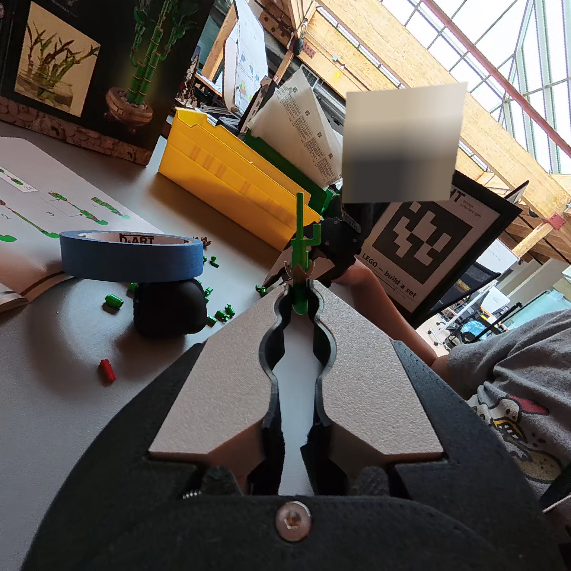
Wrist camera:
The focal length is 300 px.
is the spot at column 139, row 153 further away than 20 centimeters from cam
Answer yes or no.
yes
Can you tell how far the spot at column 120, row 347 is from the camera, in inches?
8.3 inches
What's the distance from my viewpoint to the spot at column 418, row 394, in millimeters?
73 millimeters
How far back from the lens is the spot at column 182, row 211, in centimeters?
46.6 centimeters
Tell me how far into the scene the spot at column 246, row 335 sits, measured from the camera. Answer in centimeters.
9.8 centimeters
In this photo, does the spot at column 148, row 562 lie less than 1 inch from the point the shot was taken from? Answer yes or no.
no
